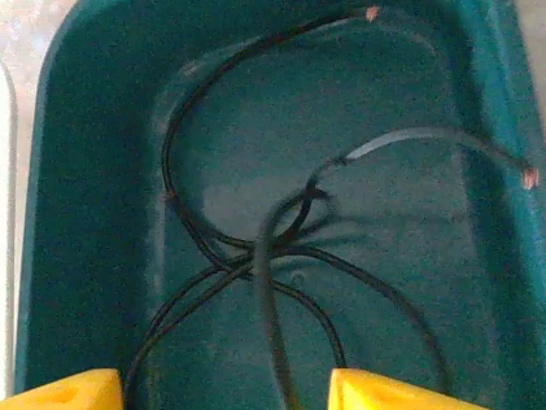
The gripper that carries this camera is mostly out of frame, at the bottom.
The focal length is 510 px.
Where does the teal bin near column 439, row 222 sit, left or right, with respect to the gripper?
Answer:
right
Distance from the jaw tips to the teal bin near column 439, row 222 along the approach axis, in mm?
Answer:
91
